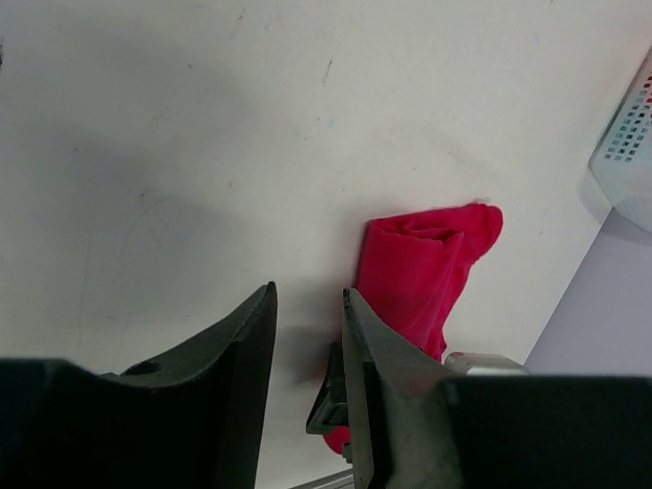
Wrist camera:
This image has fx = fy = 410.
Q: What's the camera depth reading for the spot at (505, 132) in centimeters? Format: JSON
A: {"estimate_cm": 41.4}
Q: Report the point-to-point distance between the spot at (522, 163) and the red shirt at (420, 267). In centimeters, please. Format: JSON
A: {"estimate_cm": 22.3}
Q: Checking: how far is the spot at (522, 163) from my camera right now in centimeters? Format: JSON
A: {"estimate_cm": 46.4}
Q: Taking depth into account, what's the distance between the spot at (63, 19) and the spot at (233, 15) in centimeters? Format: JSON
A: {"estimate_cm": 7.7}
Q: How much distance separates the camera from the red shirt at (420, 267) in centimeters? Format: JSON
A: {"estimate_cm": 33.8}
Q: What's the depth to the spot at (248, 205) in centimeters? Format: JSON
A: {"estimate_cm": 25.9}
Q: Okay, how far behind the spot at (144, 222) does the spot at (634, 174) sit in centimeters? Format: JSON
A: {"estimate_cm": 31.3}
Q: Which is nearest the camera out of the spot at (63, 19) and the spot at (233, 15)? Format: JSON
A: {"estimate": "spot at (63, 19)"}
